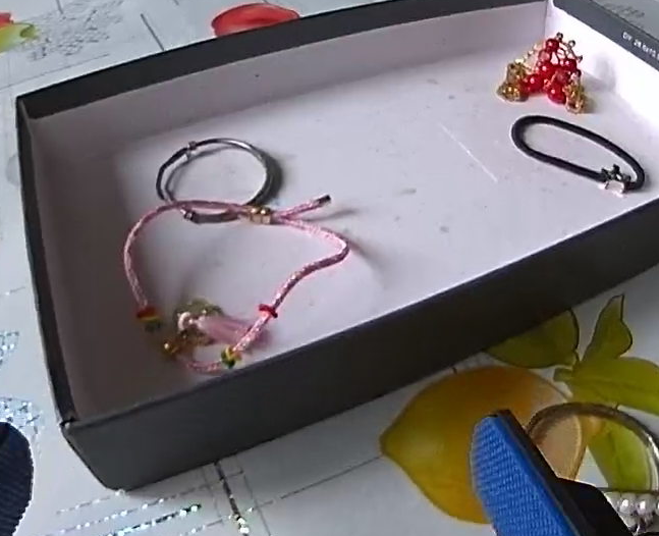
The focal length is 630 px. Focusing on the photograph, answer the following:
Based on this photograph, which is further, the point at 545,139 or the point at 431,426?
the point at 545,139

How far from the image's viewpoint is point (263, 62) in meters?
0.277

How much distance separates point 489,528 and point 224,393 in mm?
80

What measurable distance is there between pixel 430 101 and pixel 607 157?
3.48 inches

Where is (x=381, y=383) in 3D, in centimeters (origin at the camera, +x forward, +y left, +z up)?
(17.8, -1.5, -3.3)

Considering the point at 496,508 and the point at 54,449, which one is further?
the point at 54,449

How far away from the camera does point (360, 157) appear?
0.854ft

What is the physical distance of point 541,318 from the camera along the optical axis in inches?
7.83

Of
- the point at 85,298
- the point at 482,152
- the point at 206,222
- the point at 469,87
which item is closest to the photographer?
the point at 85,298

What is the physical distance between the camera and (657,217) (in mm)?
191

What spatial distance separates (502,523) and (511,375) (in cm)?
9.2

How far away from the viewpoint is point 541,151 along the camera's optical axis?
0.265m

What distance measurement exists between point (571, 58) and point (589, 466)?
212 millimetres

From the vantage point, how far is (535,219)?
0.235 metres

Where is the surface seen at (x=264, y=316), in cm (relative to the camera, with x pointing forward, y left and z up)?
(18.2, 1.9, -1.4)

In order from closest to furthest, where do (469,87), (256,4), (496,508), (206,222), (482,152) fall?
(496,508)
(206,222)
(482,152)
(469,87)
(256,4)

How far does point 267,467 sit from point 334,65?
200mm

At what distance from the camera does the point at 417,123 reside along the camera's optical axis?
27.7 cm

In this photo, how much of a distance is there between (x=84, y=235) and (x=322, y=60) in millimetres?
141

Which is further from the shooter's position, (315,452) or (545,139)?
(545,139)

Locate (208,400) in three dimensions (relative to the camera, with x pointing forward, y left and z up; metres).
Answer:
(0.144, 0.028, -0.032)

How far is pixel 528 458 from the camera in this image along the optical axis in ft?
0.326

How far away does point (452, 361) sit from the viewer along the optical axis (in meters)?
0.190
